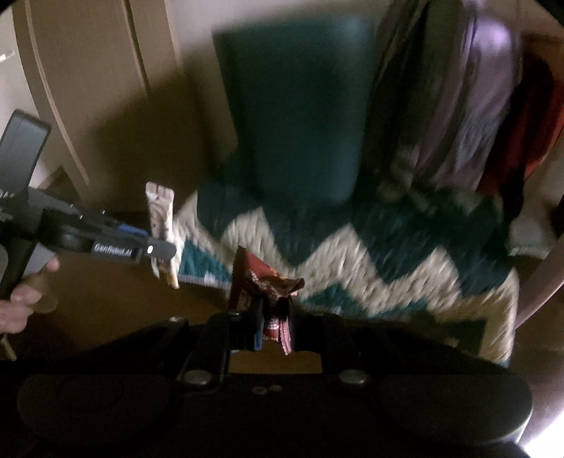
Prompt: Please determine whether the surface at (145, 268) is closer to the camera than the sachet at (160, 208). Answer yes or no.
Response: no

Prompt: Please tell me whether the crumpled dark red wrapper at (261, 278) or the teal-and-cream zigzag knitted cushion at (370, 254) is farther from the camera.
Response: the teal-and-cream zigzag knitted cushion

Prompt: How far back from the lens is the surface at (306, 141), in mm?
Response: 334 millimetres

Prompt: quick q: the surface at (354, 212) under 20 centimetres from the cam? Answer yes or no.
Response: no

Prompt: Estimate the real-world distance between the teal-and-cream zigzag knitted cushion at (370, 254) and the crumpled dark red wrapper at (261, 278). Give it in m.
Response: 0.254 metres

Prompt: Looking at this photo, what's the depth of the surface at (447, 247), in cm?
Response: 32.8 centimetres

